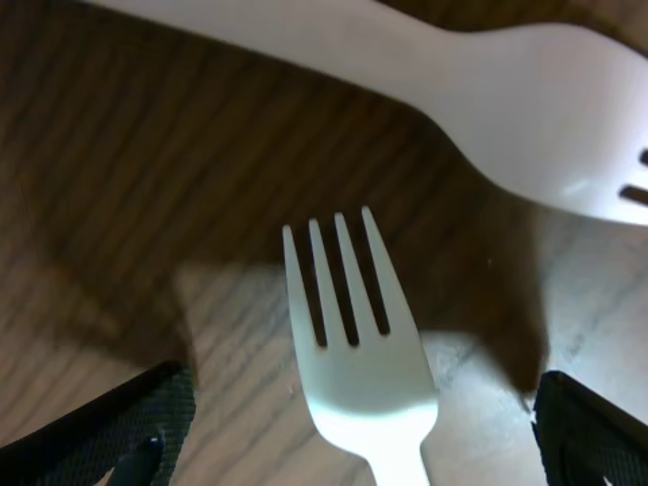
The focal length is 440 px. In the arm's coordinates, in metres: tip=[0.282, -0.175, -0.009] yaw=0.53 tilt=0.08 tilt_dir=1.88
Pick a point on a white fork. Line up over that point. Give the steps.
White fork: pixel (369, 389)
Going straight down, the gripper lands at: (359, 401)
Error right in the picture ≈ 0.002 m
Error up in the picture ≈ 0.005 m
Picture right, in the arm's axes = (cos(yaw), sin(yaw)) = (cos(0.53), sin(0.53)) = (0.863, 0.506)
Picture up, in the arm's axes = (-sin(yaw), cos(yaw)) = (-0.506, 0.863)
Move = error right × picture right + error up × picture up = 0.002 × (0.863, 0.506) + 0.005 × (-0.506, 0.863) = (-0.001, 0.005) m
Goal = tip + move = (0.282, -0.175) + (-0.001, 0.005) = (0.281, -0.170) m
Length of the move = √((-0.001)² + 0.005²) = 0.005 m
Lined up to begin with (within 0.02 m)? 0.005 < 0.02, so yes
